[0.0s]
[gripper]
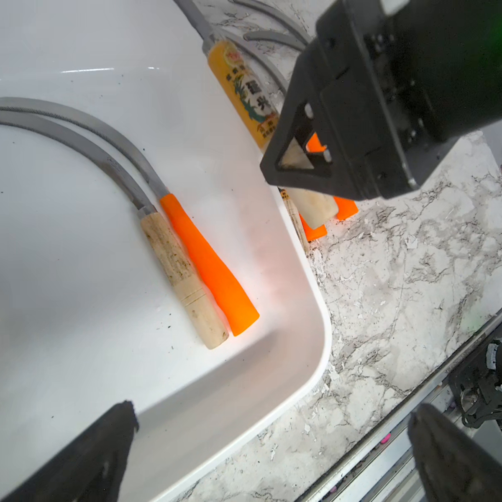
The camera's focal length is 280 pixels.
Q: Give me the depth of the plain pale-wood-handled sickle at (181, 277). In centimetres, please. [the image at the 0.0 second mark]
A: 25.6 cm
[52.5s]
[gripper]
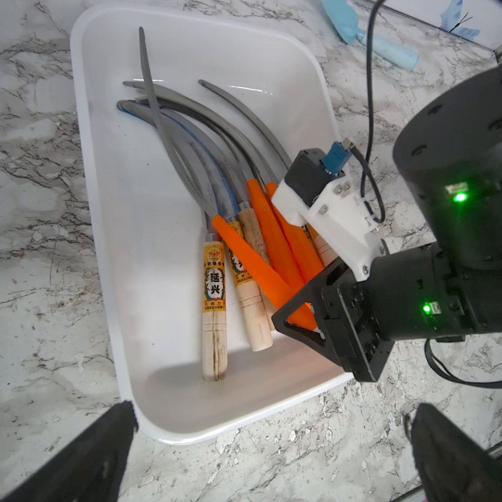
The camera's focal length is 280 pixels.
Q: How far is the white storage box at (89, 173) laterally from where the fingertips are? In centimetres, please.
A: left by 13.4 cm
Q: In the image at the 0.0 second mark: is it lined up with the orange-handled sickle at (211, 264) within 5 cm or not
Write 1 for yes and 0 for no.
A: 0
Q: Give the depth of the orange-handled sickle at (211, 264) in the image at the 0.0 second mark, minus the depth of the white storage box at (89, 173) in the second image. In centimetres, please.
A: 6.4 cm
